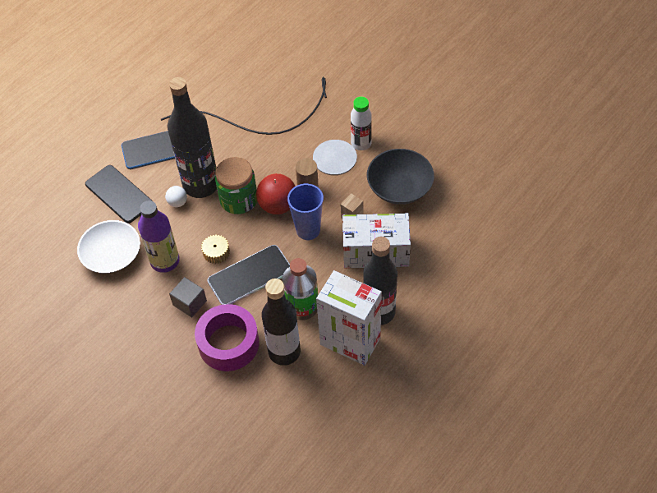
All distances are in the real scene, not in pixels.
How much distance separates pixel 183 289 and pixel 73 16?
2.761 feet

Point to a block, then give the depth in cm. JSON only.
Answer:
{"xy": [188, 297], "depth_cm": 185.3}

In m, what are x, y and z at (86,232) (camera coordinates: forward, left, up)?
(1.962, 0.475, 0.027)

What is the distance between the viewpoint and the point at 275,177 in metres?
1.963

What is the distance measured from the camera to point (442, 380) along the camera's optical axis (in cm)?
179.5

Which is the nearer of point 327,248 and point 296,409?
point 296,409

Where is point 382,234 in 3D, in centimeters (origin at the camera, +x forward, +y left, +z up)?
(187.7, -10.1, 2.2)

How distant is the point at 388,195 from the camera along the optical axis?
2.016 meters

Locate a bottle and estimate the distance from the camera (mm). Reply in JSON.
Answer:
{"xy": [280, 325], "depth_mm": 1701}

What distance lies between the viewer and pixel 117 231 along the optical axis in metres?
1.981

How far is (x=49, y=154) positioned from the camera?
83.01 inches

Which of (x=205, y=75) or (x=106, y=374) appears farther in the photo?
(x=205, y=75)

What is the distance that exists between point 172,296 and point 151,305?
2.63 inches

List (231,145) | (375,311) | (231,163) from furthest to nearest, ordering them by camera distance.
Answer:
(231,145) → (231,163) → (375,311)

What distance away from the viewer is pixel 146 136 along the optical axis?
211.5 cm

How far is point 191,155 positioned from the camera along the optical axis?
1917 millimetres

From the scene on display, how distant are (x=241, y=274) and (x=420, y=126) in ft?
1.693

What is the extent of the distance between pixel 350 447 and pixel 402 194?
0.548 m

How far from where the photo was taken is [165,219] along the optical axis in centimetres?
184.2
